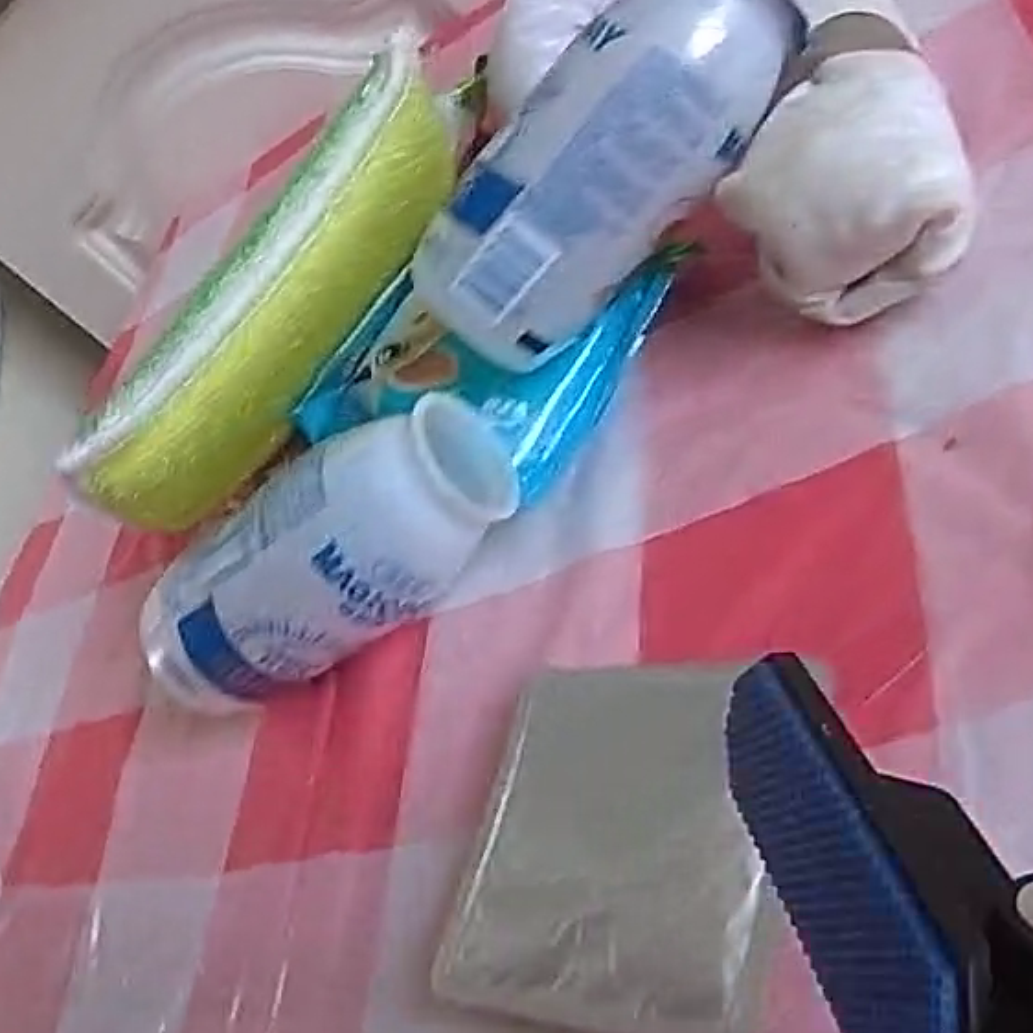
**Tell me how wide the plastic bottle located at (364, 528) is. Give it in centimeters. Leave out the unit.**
4.0

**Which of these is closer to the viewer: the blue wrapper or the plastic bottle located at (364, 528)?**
plastic bottle

